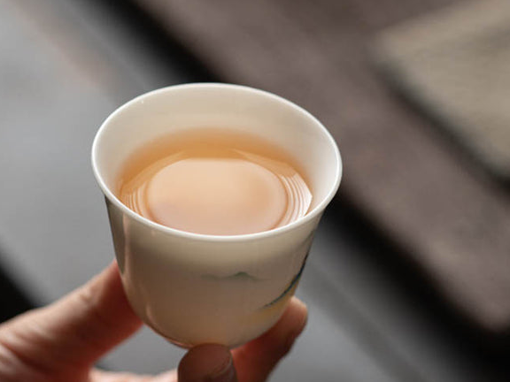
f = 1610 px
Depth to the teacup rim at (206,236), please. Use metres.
I'd estimate 0.41 metres.
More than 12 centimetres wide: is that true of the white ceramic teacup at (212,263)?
Nope.
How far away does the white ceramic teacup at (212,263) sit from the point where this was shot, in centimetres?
Approximately 42 centimetres.
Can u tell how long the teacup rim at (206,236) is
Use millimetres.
Around 65 millimetres long.
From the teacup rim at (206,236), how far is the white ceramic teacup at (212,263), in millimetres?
About 12 millimetres apart.
